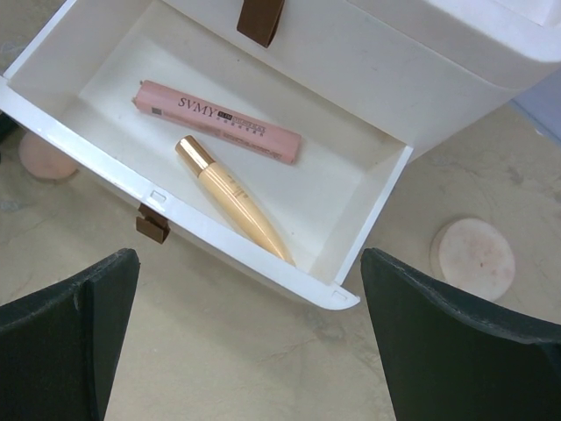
less depth (the open drawer at (76, 135) vs the gold tube at (234, 200)): open drawer
distance camera to the pink SVMY tube at (221, 121) (inches): 11.3
3D distance between the open drawer at (76, 135) and the pink SVMY tube at (221, 121) (inches): 4.2
proximity winner the spot at (367, 378) vs the spot at (74, 354): spot at (74, 354)
more distant of the spot at (274, 90) / the spot at (479, 371): spot at (274, 90)
the spot at (230, 146) camera depth (inches): 11.8
deeper of the spot at (469, 115) and the spot at (328, 141): spot at (328, 141)
